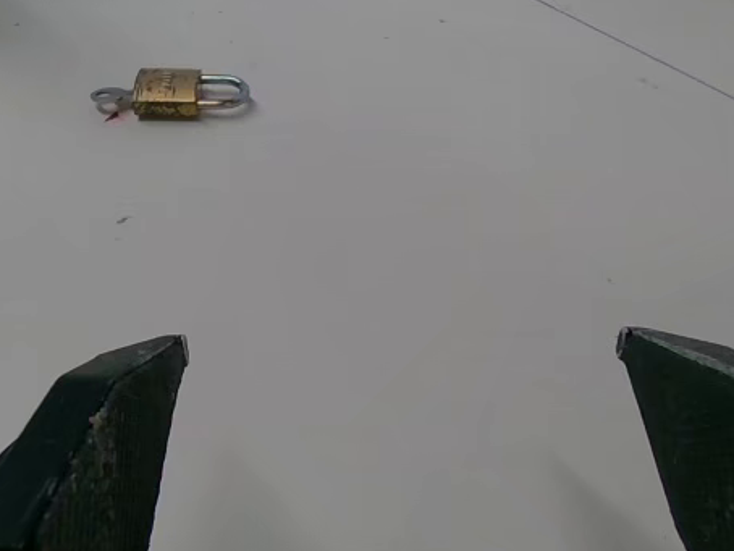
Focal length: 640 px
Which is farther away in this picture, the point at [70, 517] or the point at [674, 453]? the point at [674, 453]
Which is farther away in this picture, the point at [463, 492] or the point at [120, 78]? the point at [120, 78]
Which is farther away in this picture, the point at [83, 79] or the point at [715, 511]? the point at [83, 79]
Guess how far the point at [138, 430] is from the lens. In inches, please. 3.1 inches
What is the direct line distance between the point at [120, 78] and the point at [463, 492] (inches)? 8.3 inches
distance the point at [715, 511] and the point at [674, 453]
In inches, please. 0.4 inches
